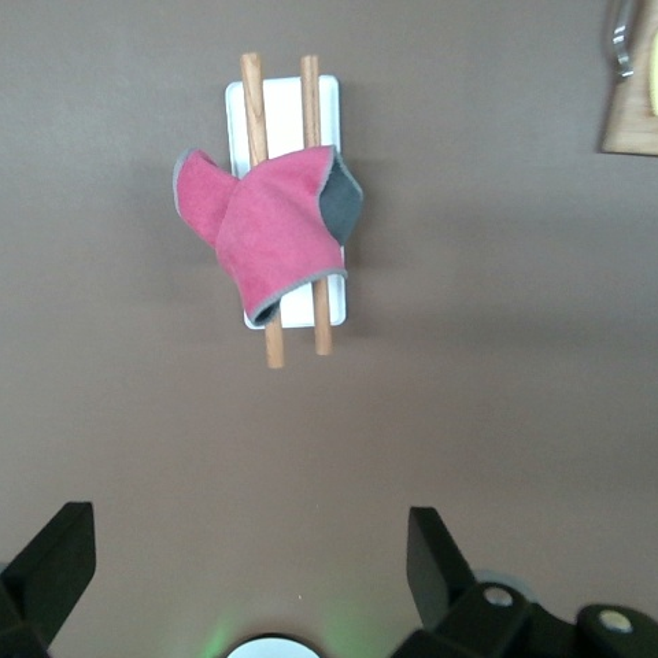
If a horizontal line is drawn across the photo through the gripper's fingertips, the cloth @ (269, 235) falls above it.
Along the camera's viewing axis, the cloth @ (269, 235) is 39 cm out.
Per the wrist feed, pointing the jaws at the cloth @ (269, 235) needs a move up.
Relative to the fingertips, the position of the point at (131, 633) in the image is lower.
